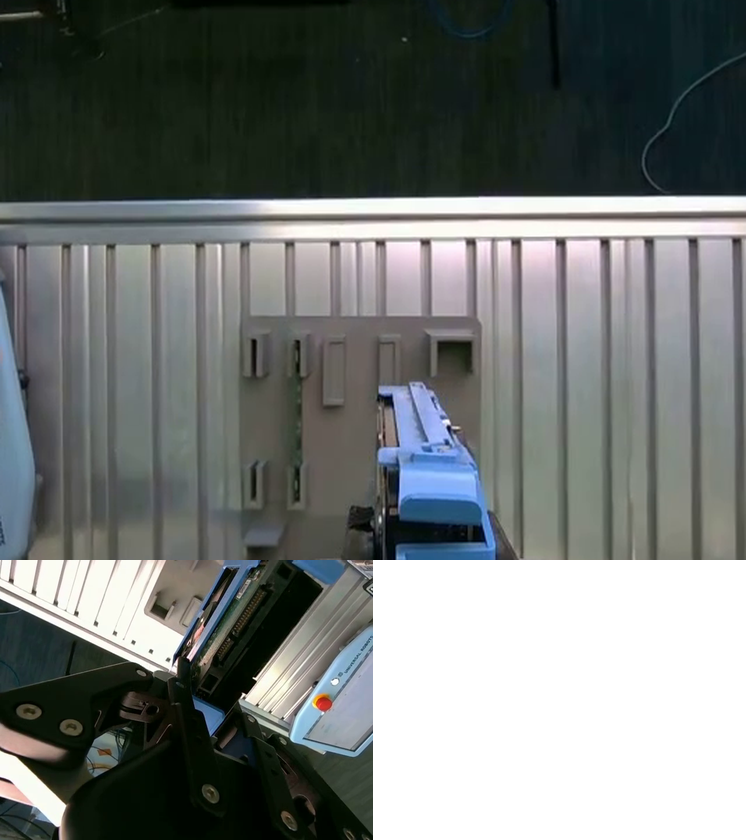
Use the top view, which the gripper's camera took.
- Depth-wise, the disk @ (423, 494) or the spot at pixel (190, 80): which comes first?
A) the spot at pixel (190, 80)
B) the disk @ (423, 494)
- B) the disk @ (423, 494)
- Pick the farther one: the spot at pixel (271, 52) or the spot at pixel (248, 252).
A) the spot at pixel (248, 252)
B) the spot at pixel (271, 52)
- B) the spot at pixel (271, 52)
- depth of the grey stand @ (360, 363)
A) 47 cm
B) 28 cm
C) 17 cm
D) 79 cm
- A) 47 cm
- The spot at pixel (742, 473) is it farther from camera than the spot at pixel (7, 36)?
A) No
B) Yes
- A) No
- What depth does the camera see the spot at pixel (330, 212) at?
A) 78 cm
B) 49 cm
- B) 49 cm
- If I'm looking through this camera, how far away is the spot at pixel (234, 545)?
A) 23 cm
B) 102 cm
C) 48 cm
D) 11 cm
- C) 48 cm
